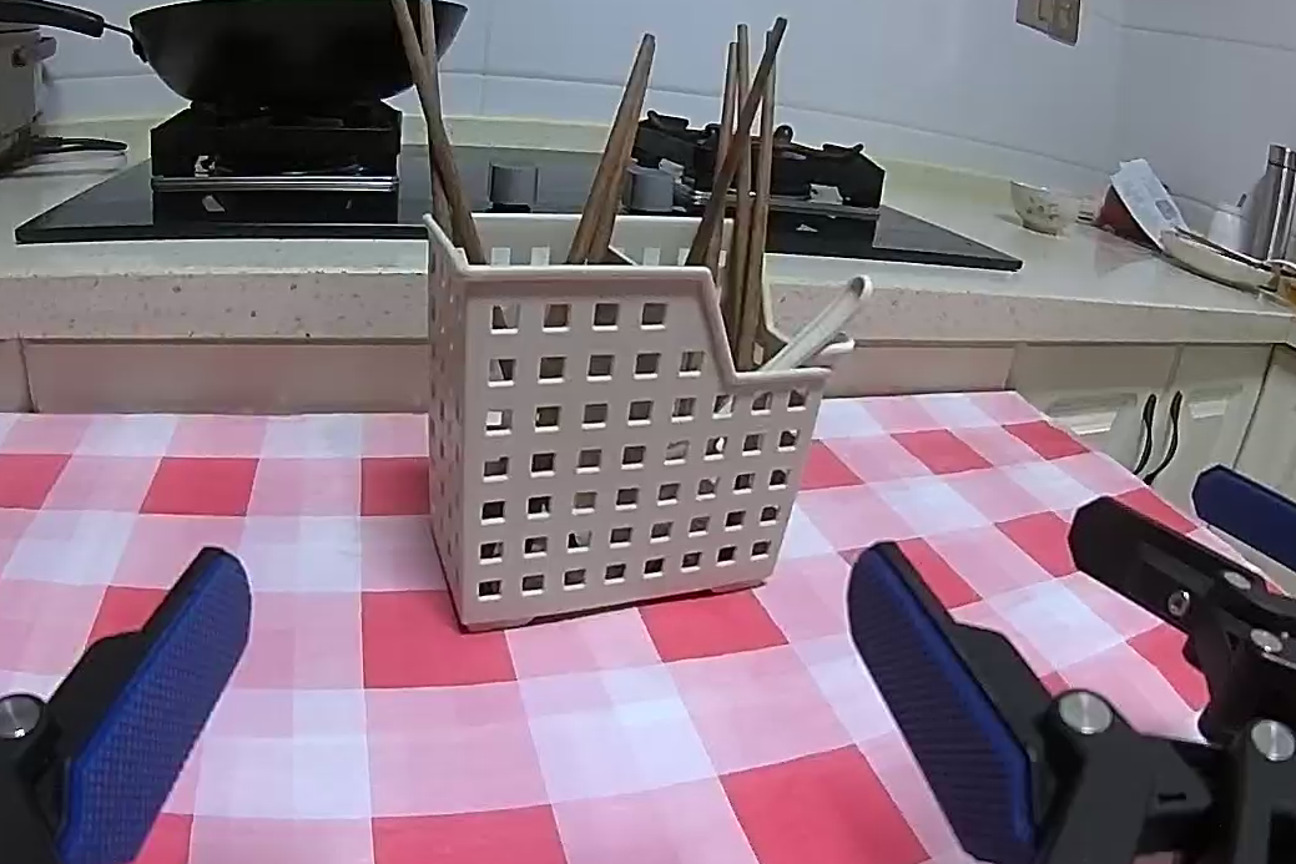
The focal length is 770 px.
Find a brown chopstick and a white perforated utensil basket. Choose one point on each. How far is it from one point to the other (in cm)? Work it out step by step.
Brown chopstick: pixel (417, 56), depth: about 29.0 cm
White perforated utensil basket: pixel (604, 461), depth: about 27.3 cm
Offset in the image plane: about 17.3 cm
Depth offset = 29.0 - 27.3 = 1.7 cm
Straight-line distance = sqrt(offset in the image plane^2 + depth offset^2) = sqrt(17.3^2 + 1.7^2) = 17.4 cm
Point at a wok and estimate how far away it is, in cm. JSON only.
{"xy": [272, 51], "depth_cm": 53.0}
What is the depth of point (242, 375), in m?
0.43
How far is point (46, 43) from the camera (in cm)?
73.3
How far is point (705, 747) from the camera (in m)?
0.24
